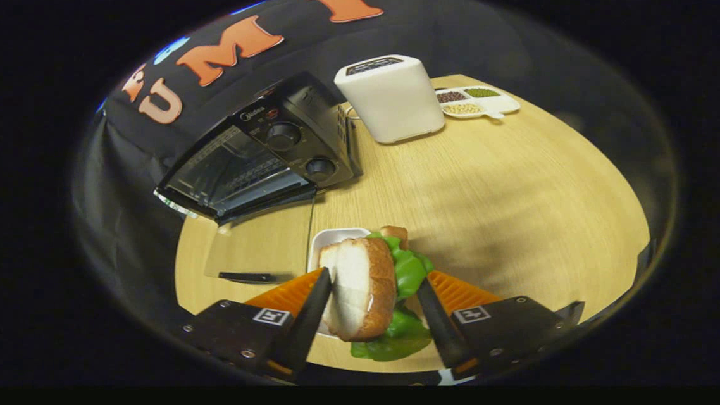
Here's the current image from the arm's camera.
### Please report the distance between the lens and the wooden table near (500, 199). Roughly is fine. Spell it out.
nineteen centimetres

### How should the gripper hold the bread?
Gently, so it doesn't get squashed.

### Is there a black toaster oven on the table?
Yes, there is.

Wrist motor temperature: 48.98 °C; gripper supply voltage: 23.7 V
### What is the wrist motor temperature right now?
48.98 °C

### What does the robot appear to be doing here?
It seems to be using its gripper to handle bread and green leaves, perhaps making a sandwich.

